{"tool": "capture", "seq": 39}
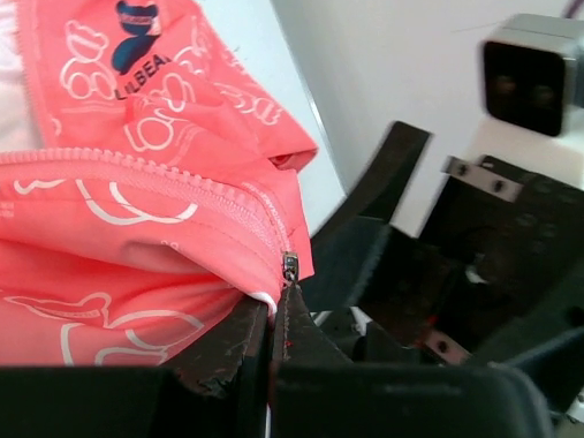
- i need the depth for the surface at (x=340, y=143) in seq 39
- approx. 29.9 inches
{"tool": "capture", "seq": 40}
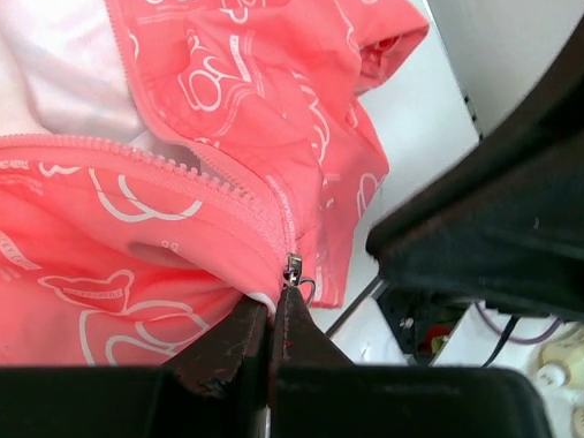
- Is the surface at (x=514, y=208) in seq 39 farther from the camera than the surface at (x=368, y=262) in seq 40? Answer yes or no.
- no
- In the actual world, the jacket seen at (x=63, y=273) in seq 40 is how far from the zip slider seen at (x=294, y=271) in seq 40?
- approx. 3.8 inches
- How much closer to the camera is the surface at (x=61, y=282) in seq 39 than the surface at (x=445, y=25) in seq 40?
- 19.9 inches
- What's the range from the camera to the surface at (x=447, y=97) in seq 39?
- approx. 25.5 inches
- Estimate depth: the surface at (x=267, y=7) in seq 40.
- approx. 12.7 inches
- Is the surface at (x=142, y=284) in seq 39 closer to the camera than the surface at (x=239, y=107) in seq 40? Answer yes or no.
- yes
